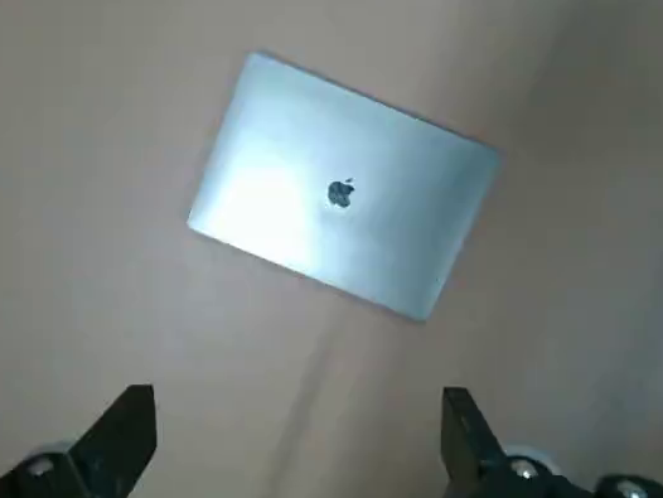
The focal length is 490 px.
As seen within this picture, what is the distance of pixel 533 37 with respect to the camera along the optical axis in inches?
20.66

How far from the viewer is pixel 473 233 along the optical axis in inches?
22.24

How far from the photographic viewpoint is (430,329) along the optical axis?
58.7 cm

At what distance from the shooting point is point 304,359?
0.597 m

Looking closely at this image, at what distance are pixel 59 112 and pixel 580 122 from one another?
1.933 feet

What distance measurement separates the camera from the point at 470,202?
0.558 metres

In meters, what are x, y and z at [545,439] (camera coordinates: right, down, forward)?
(0.264, 0.235, 0.608)

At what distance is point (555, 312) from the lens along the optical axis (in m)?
0.579

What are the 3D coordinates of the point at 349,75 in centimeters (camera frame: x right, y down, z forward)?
(2.0, -19.3, 53.7)

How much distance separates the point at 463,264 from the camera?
0.571 m

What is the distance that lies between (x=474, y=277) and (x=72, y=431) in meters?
0.537

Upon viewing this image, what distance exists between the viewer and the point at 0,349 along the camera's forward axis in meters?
0.604

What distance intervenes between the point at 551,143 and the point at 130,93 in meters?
0.478

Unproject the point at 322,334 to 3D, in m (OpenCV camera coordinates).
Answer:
(-0.011, 0.103, 0.591)

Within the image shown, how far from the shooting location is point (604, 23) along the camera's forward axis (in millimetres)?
521

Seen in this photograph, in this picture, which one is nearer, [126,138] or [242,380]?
[126,138]

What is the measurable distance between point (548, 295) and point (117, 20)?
0.583m

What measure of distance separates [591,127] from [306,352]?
1.364 feet

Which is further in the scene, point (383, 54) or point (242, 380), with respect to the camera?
point (242, 380)

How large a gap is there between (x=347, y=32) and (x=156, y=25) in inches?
8.32

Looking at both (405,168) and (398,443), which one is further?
(398,443)
